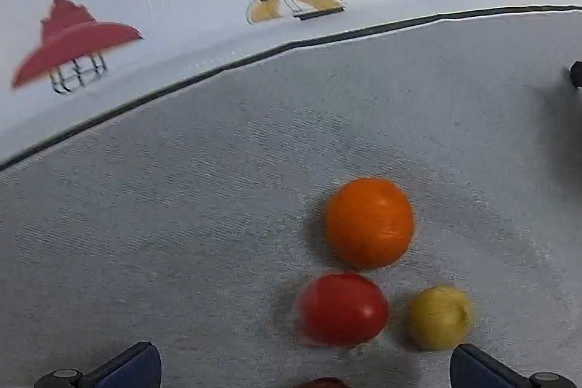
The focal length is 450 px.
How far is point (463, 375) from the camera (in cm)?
12.4
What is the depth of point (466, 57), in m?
0.246
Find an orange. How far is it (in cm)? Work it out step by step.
Position in the image: (369, 218)
Edges: (370, 178), (370, 268)
Size in pixels = 268 - 178 = 90 px
Physical size ~ 3.5 cm
Depth = focal length * physical size / size in pixels = 450 * 3.5 / 90 = 17.5 cm
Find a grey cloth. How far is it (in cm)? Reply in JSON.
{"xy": [170, 226], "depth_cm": 17.4}
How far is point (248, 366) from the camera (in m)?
0.153
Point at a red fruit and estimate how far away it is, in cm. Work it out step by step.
Position in the image: (343, 308)
Edges: (297, 309), (388, 309)
Size in pixels = 388 - 297 = 91 px
Physical size ~ 3.2 cm
Depth = focal length * physical size / size in pixels = 450 * 3.2 / 91 = 15.8 cm
